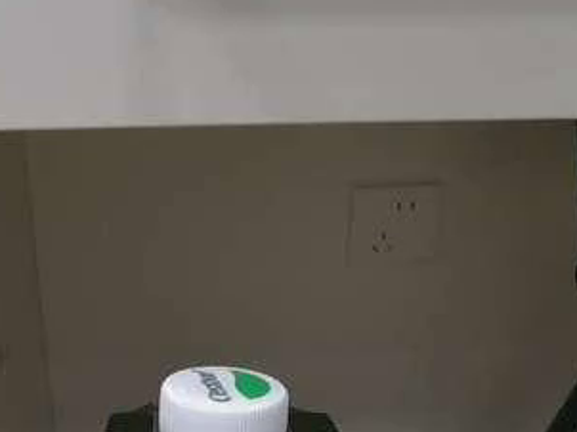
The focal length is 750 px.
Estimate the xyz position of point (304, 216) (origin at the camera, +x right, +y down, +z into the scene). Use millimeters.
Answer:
(13, 2, 717)

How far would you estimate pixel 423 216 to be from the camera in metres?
0.74

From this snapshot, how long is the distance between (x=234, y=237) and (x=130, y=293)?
11.3cm

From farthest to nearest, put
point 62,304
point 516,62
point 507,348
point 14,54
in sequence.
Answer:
1. point 507,348
2. point 62,304
3. point 516,62
4. point 14,54

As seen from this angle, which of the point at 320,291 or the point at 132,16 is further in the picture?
the point at 320,291

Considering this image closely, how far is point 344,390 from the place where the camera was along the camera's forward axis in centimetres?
78.5

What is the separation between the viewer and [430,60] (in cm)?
22.0

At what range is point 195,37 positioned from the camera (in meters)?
0.21

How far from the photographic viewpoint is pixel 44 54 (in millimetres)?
200

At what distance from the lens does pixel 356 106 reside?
0.22 m

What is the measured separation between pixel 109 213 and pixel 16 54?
0.49 metres

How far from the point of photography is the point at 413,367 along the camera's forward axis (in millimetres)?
790

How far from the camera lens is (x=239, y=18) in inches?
8.15

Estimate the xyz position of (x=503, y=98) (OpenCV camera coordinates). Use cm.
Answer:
(5.9, -3.3, 22.3)

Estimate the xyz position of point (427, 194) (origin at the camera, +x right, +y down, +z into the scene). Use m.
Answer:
(0.127, -0.020, 0.731)

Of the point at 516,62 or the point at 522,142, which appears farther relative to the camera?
the point at 522,142

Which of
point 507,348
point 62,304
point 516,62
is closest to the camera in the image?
point 516,62

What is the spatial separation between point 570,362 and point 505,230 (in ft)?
0.57

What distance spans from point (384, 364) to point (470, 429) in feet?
0.43

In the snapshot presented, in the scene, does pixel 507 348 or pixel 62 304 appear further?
pixel 507 348

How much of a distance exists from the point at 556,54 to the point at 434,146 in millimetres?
502

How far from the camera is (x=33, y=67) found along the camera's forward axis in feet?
0.66

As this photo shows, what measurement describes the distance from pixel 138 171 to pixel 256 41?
1.576ft
